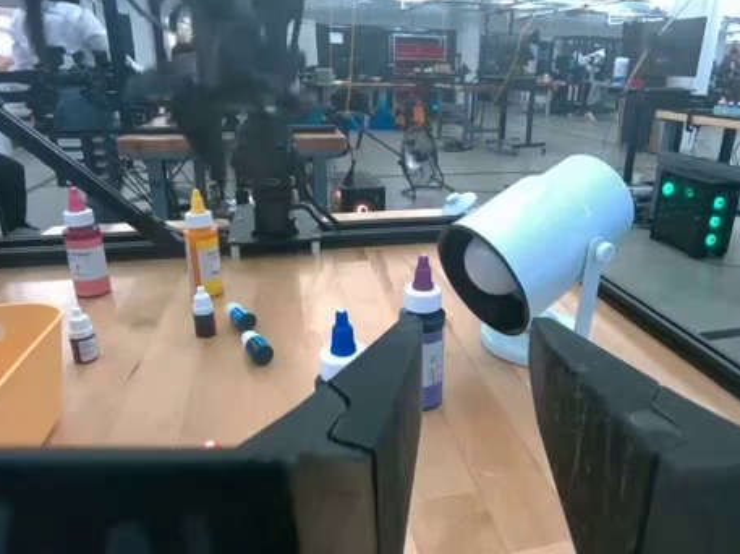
Is the purple-capped bottle located at [423, 297] to your left, gripper-wise? Return a boolean. -> True
After a 120 mm push forward along its pointing axis, is the end effector still shy of the purple-capped bottle located at [423, 297]? Return a boolean. -> True
